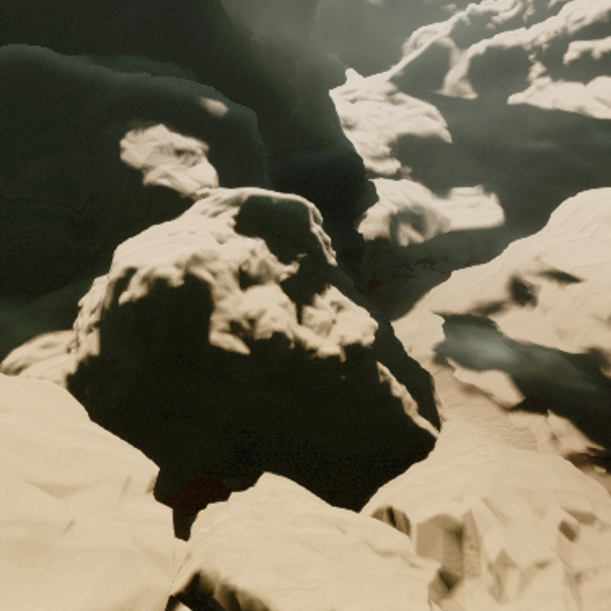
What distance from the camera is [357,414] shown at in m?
17.0

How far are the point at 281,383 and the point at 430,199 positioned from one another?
117ft

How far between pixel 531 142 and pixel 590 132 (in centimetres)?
614

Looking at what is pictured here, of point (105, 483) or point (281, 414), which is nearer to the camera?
point (105, 483)

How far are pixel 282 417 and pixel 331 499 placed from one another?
4215 mm

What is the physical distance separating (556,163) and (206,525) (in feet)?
156

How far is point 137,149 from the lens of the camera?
20622 millimetres

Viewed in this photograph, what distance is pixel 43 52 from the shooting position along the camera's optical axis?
2389 cm

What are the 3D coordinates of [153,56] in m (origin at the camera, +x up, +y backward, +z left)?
(13.79, -31.12, 8.68)

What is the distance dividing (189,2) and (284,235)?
838 inches

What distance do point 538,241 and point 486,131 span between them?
95.0 ft

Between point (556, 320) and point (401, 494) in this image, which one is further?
point (556, 320)

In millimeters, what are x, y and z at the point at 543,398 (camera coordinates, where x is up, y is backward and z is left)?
(-4518, -24765, -11075)

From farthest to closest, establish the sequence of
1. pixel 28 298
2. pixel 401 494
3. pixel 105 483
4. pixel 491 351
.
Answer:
pixel 491 351 > pixel 28 298 > pixel 401 494 > pixel 105 483

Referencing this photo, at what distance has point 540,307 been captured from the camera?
2690 centimetres

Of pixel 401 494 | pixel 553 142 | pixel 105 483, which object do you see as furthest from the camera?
pixel 553 142

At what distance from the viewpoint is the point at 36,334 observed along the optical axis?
15.6m

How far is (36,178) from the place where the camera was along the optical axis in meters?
20.7

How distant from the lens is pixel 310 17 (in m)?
38.9

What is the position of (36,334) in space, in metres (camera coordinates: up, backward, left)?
(-0.97, -15.60, 8.31)

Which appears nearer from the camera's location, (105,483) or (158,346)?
(105,483)

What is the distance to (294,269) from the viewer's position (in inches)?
650

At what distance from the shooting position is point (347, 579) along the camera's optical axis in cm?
934
